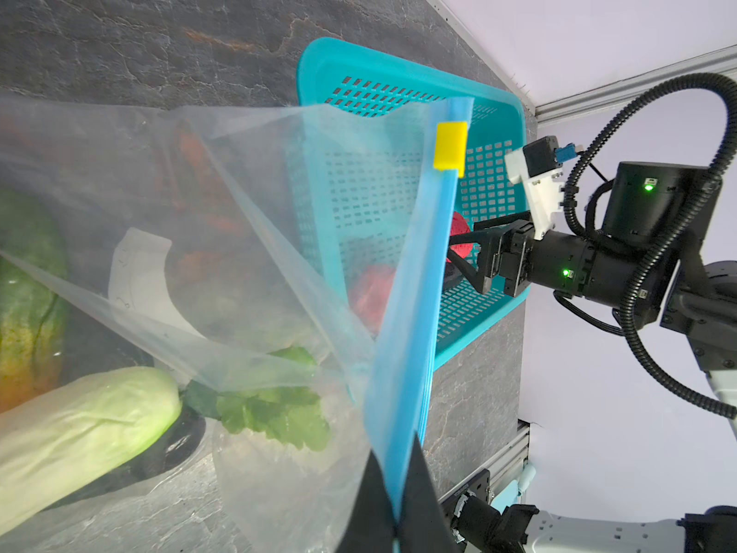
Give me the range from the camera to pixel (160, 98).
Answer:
roughly 240 mm
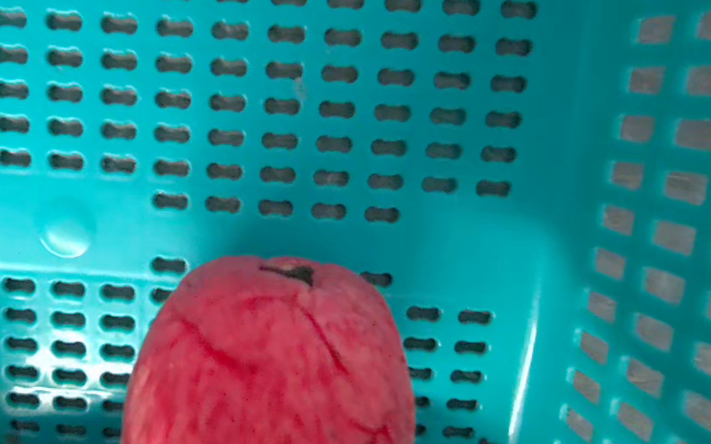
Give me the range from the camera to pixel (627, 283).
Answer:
roughly 140 mm
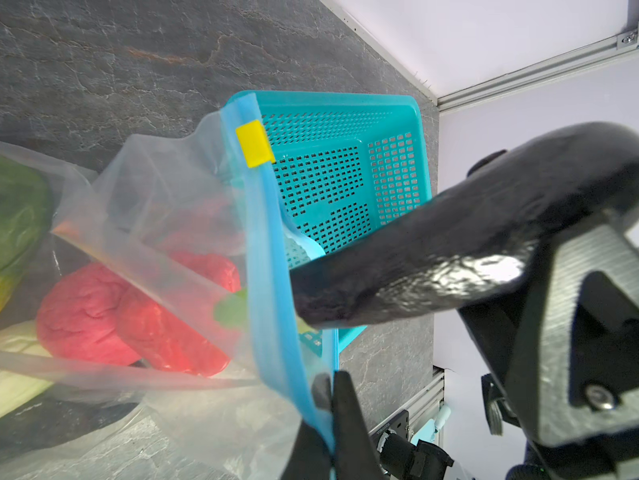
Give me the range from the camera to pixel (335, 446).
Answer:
roughly 66 mm
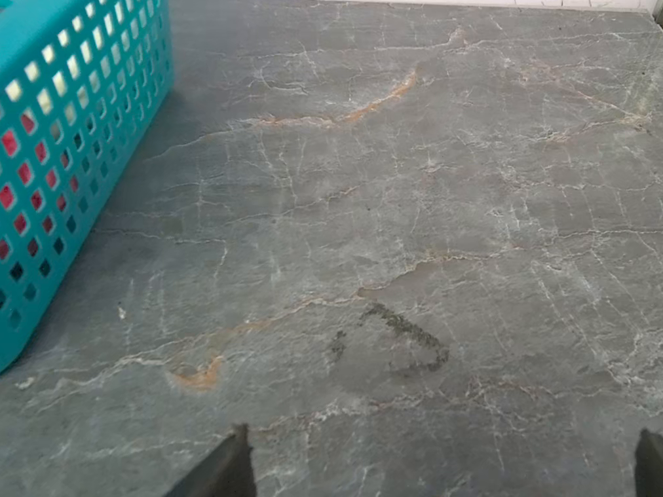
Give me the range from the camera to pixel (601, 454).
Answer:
roughly 152 mm
